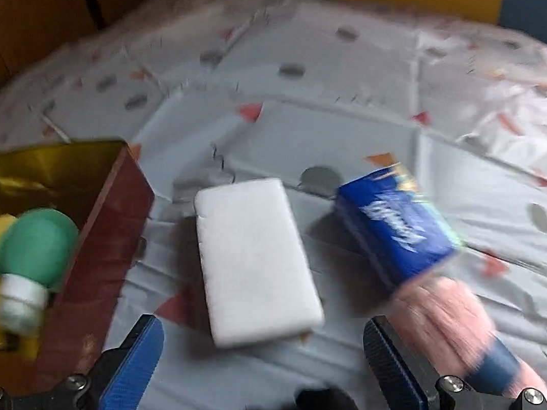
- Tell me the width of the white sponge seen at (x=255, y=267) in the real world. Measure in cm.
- 5.7 cm
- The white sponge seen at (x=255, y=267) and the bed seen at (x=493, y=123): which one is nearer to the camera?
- The white sponge.
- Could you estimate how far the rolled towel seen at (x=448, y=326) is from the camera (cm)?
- The camera is 12.5 cm from the rolled towel seen at (x=448, y=326).
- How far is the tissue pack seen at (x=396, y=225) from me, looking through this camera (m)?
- 0.165 m, roughly.
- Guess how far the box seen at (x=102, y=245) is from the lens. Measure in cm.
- Roughly 15.7 cm from the viewpoint.
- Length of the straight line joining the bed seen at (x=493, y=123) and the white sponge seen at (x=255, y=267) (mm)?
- About 299 mm.
